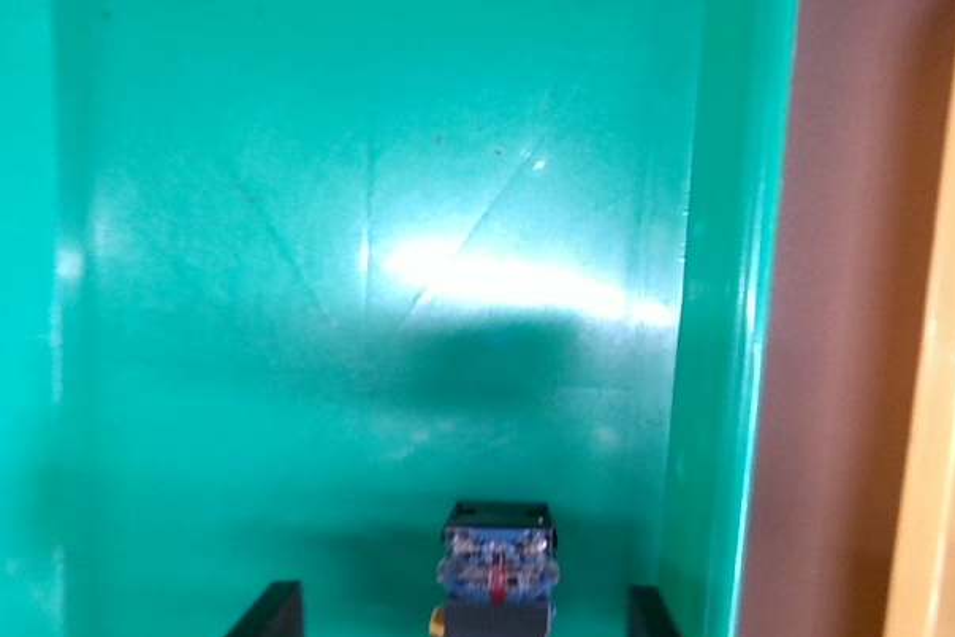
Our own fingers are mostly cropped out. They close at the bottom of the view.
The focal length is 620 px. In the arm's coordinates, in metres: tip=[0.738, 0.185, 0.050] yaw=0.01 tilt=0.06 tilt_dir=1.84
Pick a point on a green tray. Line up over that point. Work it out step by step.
Green tray: pixel (317, 317)
Going straight down, the gripper lands at: (476, 573)
Gap right in the image ≈ -0.054 m
Gap up in the image ≈ 0.080 m
Image right, in the arm's axes = (cos(yaw), sin(yaw)) = (cos(0.01), sin(0.01)) = (1.000, 0.010)
Image up, in the arm's axes = (-sin(yaw), cos(yaw)) = (-0.010, 1.000)
Move = gap right × image right + gap up × image up = -0.054 × (1.000, 0.010) + 0.080 × (-0.010, 1.000) = (-0.055, 0.079) m
Target = tip + move = (0.738, 0.185) + (-0.055, 0.079) = (0.683, 0.264) m
Length of the move = √((-0.055)² + 0.079²) = 0.096 m
Lined up already (within 0.02 m)? 0.096 ≥ 0.02, so no
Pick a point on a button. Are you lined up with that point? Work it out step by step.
Button: pixel (496, 604)
Going straight down, the gripper lands at: (476, 573)
Gap right in the image ≈ 0.007 m
Gap up in the image ≈ -0.010 m
Image right, in the arm's axes = (cos(yaw), sin(yaw)) = (cos(0.01), sin(0.01)) = (1.000, 0.010)
Image up, in the arm's axes = (-sin(yaw), cos(yaw)) = (-0.010, 1.000)
Move = gap right × image right + gap up × image up = 0.007 × (1.000, 0.010) + (-0.010) × (-0.010, 1.000) = (0.007, -0.010) m
Target = tip + move = (0.738, 0.185) + (0.007, -0.010) = (0.745, 0.175) m
Length of the move = √(0.007² + (-0.010)²) = 0.012 m
Lined up (within 0.02 m)? 0.012 < 0.02, so yes
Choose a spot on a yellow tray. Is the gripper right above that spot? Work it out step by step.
Yellow tray: pixel (951, 395)
Going straight down, the gripper lands at: (476, 573)
Gap right in the image ≈ 0.145 m
Gap up in the image ≈ 0.053 m
Image right, in the arm's axes = (cos(yaw), sin(yaw)) = (cos(0.01), sin(0.01)) = (1.000, 0.010)
Image up, in the arm's axes = (-sin(yaw), cos(yaw)) = (-0.010, 1.000)
Move = gap right × image right + gap up × image up = 0.145 × (1.000, 0.010) + 0.053 × (-0.010, 1.000) = (0.144, 0.054) m
Target = tip + move = (0.738, 0.185) + (0.144, 0.054) = (0.882, 0.239) m
Length of the move = √(0.144² + 0.054²) = 0.154 m
Lined up (within 0.02 m)? 0.154 ≥ 0.02, so no
